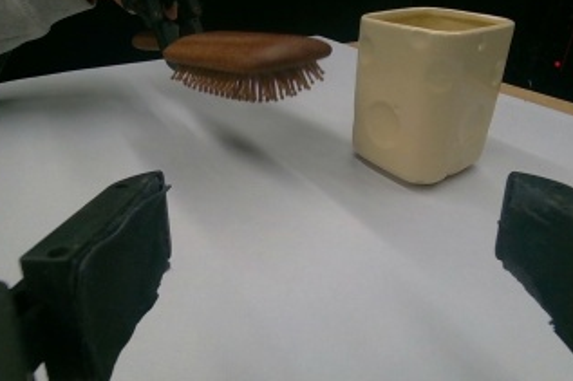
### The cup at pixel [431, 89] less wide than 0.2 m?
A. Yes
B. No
A. Yes

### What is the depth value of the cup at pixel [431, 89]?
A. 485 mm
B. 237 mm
B. 237 mm

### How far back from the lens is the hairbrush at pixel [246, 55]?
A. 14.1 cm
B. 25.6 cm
B. 25.6 cm

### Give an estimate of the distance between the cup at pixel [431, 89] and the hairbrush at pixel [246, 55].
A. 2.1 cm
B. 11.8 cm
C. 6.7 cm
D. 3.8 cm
B. 11.8 cm

